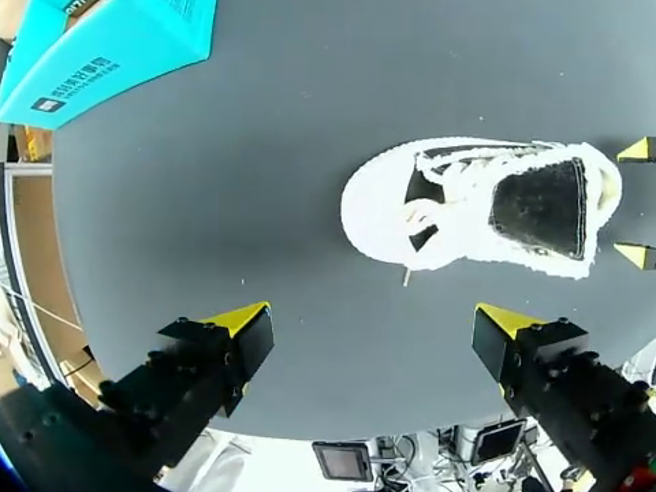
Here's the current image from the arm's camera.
greater camera distance (point (342,142), the whole shoe seen at (481,212)) ... Point (342,142).
greater camera distance (point (562,331), point (403,3)) ... Point (403,3).
greater camera distance (point (256,79), point (226,257)) ... Point (226,257).
point (172,123) z-depth ... 10 inches.
point (315,204) z distance from camera ... 10 inches.
